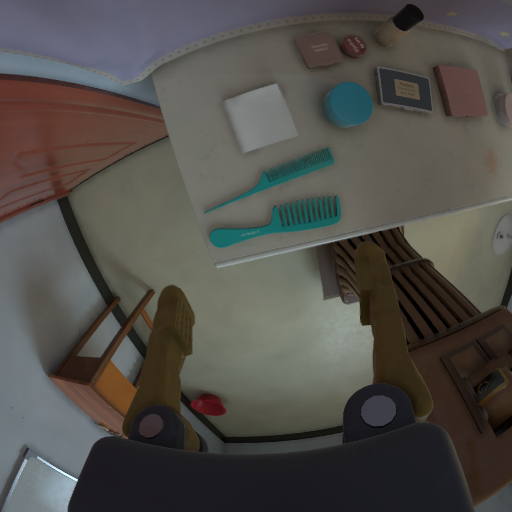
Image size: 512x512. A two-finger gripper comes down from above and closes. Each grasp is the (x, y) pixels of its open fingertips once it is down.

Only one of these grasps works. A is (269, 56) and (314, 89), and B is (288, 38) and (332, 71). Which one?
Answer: B

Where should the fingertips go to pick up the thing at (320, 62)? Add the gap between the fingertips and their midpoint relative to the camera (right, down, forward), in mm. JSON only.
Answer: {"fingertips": [[309, 30], [325, 71]], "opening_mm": 76, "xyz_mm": [89, -298, 236]}

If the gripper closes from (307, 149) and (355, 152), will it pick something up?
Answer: No

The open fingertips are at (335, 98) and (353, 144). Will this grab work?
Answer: No

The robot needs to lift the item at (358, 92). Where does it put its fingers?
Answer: [[328, 83], [359, 131]]

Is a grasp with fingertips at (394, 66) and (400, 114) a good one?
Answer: Yes

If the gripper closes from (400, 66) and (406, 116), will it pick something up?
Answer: Yes

